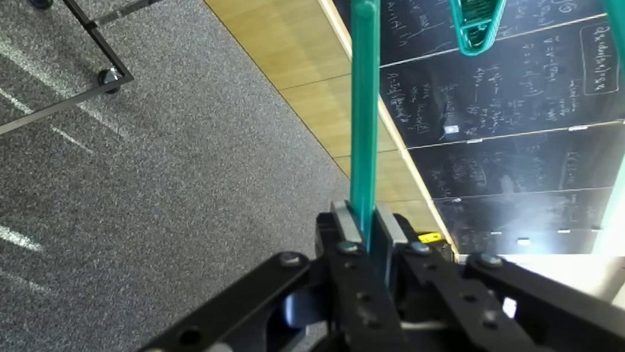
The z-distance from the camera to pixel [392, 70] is 2.833 m.
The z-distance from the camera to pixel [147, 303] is 1.776 m.
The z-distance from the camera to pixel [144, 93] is 1.892 m.
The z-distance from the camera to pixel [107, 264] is 1.614 m.
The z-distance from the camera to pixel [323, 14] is 2.415 m.
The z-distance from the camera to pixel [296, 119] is 3.387 m.
